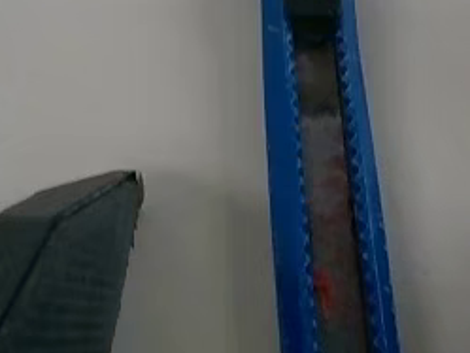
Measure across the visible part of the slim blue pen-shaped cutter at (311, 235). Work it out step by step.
Physical size ~ 1.5 cm
Edge pixels: (273, 239), (382, 229)
Size in the image = sqrt((382 - 273)**2 + (239 - 229)**2) = 109 px
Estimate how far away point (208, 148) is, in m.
0.11
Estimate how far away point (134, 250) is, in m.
0.10
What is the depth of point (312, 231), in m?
0.10
